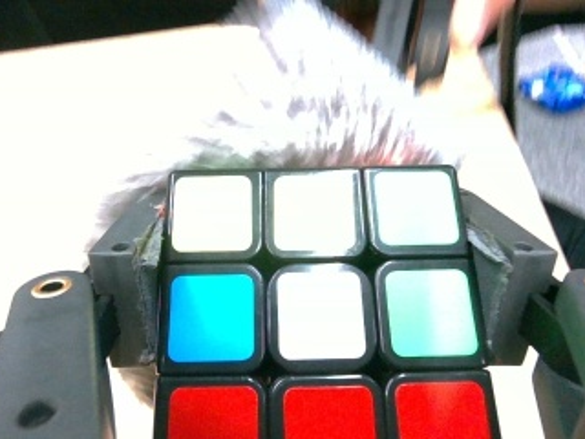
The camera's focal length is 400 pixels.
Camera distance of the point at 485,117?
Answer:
Its depth is about 29.5 cm.
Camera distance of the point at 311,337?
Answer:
Its depth is about 7.8 cm.
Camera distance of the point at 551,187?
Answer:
Its depth is about 107.9 cm.
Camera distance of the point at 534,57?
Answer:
Its depth is about 146.4 cm.
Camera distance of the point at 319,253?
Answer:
Its depth is about 8.3 cm.
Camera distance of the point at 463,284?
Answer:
Its depth is about 8.1 cm.
